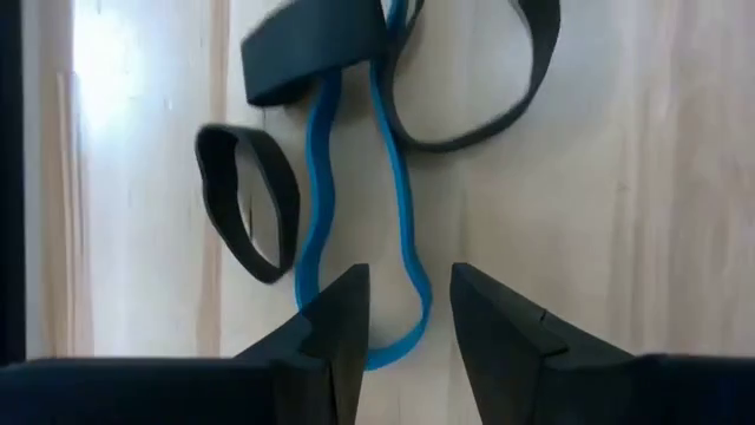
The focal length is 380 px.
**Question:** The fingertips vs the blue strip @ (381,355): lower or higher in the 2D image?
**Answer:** Higher.

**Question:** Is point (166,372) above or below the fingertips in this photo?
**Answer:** Below.

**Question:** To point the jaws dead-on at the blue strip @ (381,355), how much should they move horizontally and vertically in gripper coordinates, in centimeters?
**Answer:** Left 1.0cm / down 3.4cm.

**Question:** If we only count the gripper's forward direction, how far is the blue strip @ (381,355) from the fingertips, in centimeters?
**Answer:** 1.0cm.

